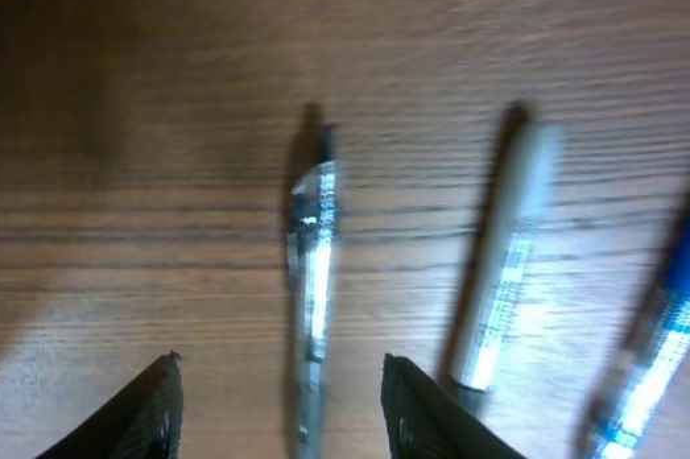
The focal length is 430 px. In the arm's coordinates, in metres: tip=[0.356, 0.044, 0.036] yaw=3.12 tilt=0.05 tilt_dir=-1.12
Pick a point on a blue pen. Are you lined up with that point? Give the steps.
Blue pen: pixel (648, 362)
Going straight down, the gripper lands at: (289, 271)
Gap right in the picture ≈ 0.122 m
Gap up in the picture ≈ -0.030 m
Picture right, in the arm's axes = (cos(yaw), sin(yaw)) = (cos(3.12), sin(3.12)) = (-1.000, 0.022)
Picture up, in the arm's axes = (-sin(yaw), cos(yaw)) = (-0.022, -1.000)
Move = gap right · picture right + gap up · picture up = 0.122 · (-1.000, 0.022) + (-0.030) · (-0.022, -1.000) = (-0.121, 0.033) m
Target = tip + move = (0.356, 0.044) + (-0.121, 0.033) = (0.235, 0.077) m
Length of the move = √((-0.121)² + 0.033²) = 0.125 m
Lined up (within 0.02 m)? 0.125 ≥ 0.02, so no
